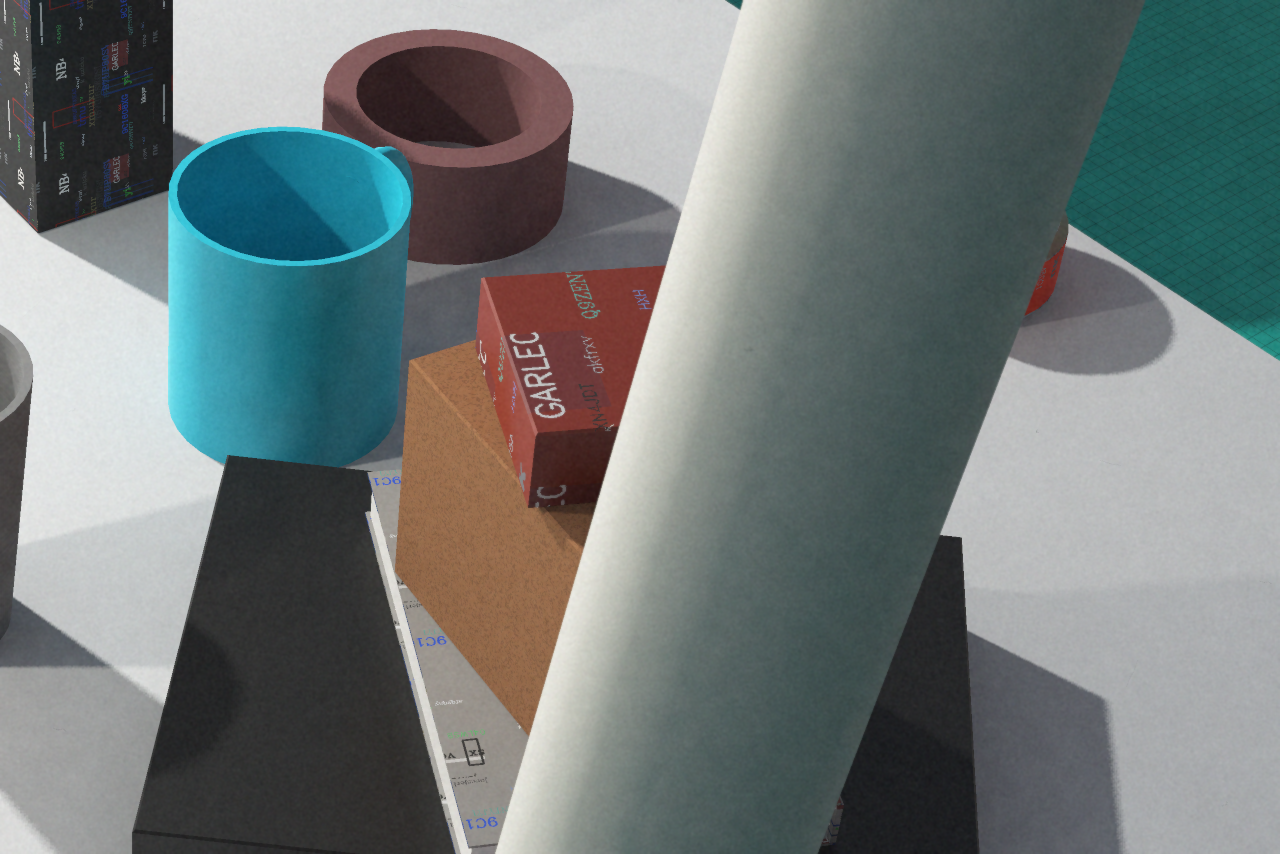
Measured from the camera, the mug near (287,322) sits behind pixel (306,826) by 5.5 inches.
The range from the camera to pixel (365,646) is 36.9 inches.
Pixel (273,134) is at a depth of 41.8 inches.
